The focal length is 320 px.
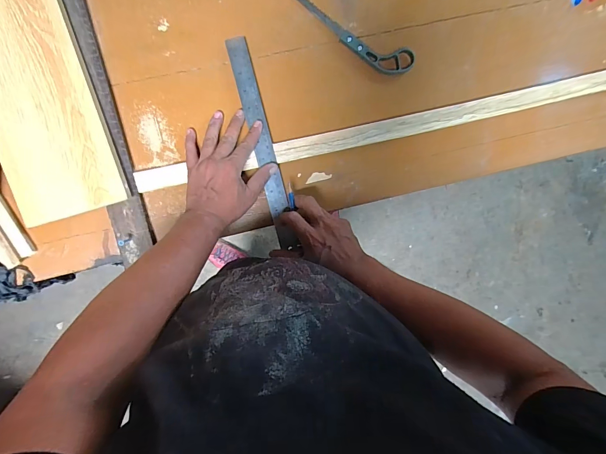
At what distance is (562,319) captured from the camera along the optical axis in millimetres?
1416

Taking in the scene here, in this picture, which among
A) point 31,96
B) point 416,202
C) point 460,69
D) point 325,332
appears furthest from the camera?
point 416,202

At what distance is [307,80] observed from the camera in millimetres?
476

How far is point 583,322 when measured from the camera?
1423 mm

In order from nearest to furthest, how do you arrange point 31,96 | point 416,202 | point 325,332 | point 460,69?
point 325,332
point 31,96
point 460,69
point 416,202

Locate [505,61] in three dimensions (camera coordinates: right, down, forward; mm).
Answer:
(318, -259, 500)

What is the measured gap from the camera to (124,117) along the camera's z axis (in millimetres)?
474

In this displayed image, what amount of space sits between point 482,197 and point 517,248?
28.4cm

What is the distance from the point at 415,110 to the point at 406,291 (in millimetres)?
282

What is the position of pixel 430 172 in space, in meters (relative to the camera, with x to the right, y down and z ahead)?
(0.210, -0.089, 0.525)

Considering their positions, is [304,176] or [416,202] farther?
[416,202]

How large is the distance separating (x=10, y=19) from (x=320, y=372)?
57.9cm

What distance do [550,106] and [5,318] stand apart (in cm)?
173.2

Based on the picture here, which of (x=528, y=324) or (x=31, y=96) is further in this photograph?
(x=528, y=324)

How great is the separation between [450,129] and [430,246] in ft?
3.030

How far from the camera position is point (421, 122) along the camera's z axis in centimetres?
50.2

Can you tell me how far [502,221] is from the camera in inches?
53.36

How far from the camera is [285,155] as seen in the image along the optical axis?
0.490 metres

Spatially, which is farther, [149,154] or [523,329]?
[523,329]

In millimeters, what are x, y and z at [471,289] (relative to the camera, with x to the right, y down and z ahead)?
(738, 275, 1391)

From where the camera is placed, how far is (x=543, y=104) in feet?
1.667

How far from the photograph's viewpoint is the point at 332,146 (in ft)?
1.617

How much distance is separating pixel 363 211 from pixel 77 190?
3.329 feet
